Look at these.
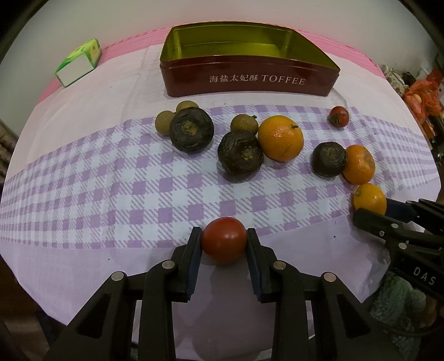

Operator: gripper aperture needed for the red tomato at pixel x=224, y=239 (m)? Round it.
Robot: 0.03 m
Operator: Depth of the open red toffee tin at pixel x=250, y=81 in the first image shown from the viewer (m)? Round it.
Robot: 0.17 m
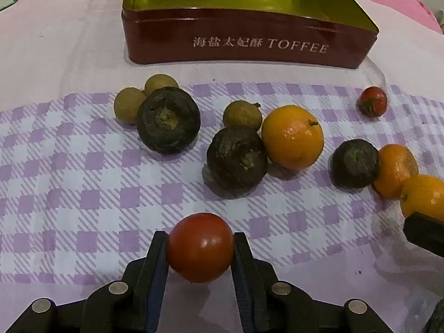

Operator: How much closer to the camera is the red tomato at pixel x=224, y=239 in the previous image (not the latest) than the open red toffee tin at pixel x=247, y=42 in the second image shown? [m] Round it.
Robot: 0.09 m
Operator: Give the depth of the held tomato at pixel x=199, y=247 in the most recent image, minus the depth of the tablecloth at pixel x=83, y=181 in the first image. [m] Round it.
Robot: -0.04 m
